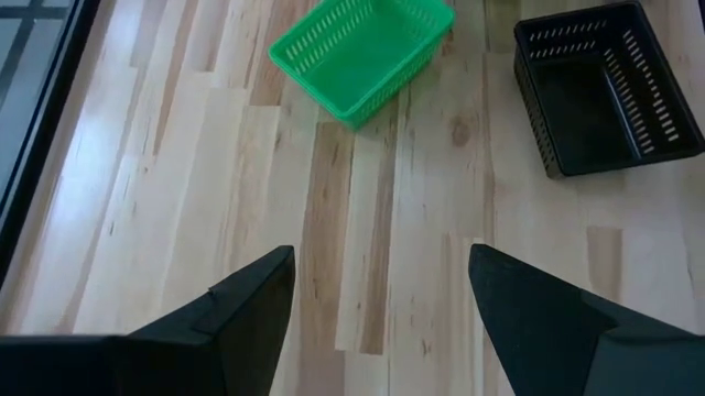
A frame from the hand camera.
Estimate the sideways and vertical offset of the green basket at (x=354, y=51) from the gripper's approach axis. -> 1.3 cm left, 7.8 cm up
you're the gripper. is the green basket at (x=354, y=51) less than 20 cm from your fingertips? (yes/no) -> No
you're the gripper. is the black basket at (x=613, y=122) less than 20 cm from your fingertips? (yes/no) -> No
